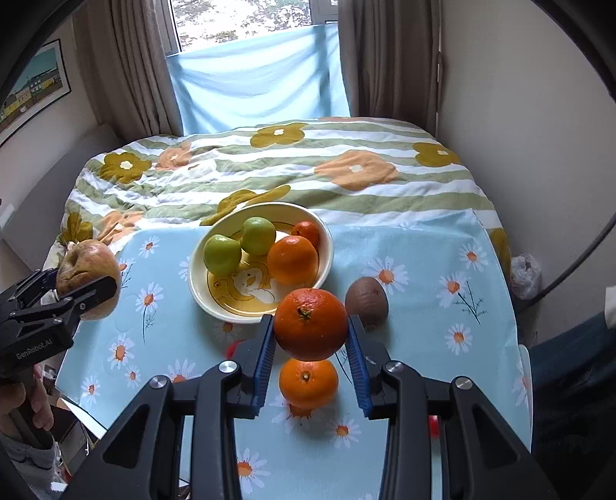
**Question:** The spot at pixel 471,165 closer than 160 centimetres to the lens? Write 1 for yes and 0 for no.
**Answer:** 1

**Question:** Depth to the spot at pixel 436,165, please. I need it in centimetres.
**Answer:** 74.7 centimetres

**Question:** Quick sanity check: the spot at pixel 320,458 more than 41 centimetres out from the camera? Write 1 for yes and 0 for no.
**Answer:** 0

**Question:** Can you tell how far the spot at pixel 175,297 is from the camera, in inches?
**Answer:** 12.4 inches

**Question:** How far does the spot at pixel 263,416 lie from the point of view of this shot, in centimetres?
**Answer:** 21.2 centimetres

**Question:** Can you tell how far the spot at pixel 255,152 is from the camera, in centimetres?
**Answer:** 92.5 centimetres

